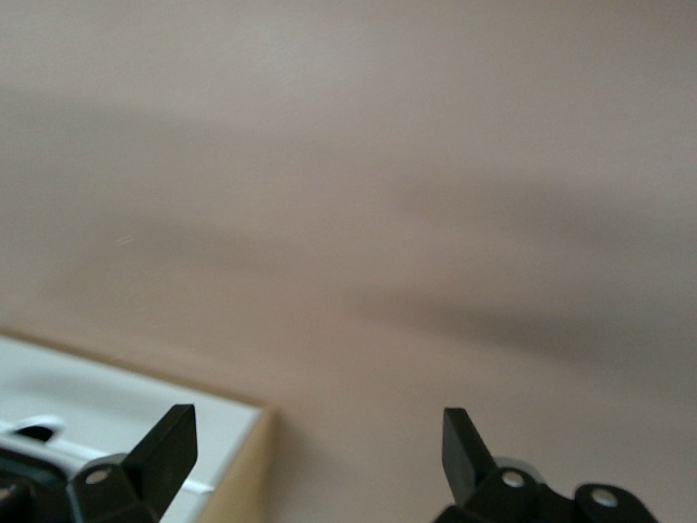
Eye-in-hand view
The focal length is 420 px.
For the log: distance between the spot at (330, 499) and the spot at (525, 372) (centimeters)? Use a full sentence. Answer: The distance of the spot at (330, 499) from the spot at (525, 372) is about 25.3 centimetres.
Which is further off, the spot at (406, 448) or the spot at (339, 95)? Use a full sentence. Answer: When the spot at (406, 448) and the spot at (339, 95) are compared by camera distance, the farther is the spot at (406, 448).
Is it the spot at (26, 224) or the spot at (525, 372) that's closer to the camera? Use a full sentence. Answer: Of the spot at (26, 224) and the spot at (525, 372), the one in front from the camera's view is the spot at (525, 372).
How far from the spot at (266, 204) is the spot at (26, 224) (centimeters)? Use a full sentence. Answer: The distance separating the spot at (26, 224) and the spot at (266, 204) is roughly 26.0 centimetres.
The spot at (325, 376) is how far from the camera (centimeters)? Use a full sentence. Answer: Measured from the camera, the spot at (325, 376) is 40.5 centimetres away.
